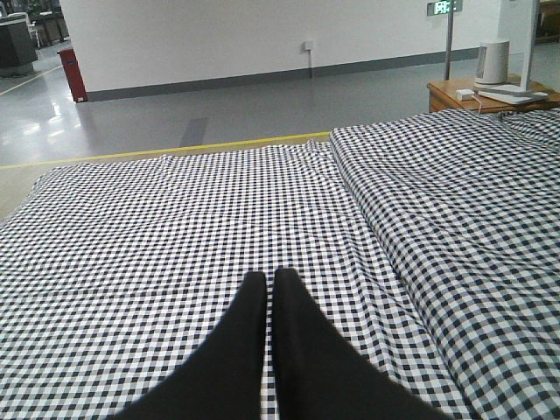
The depth of the surface at column 171, row 348 is 708 mm.
Of the two, the surface at column 294, row 355 and the surface at column 94, row 210, the farther is the surface at column 94, row 210.
The range from the camera to the surface at column 540, row 269 is 663 mm.
The depth at the surface at column 276, row 121 is 3351 mm.
Out of the surface at column 119, row 34 and the surface at column 494, row 404, the one further from the camera is the surface at column 119, row 34.
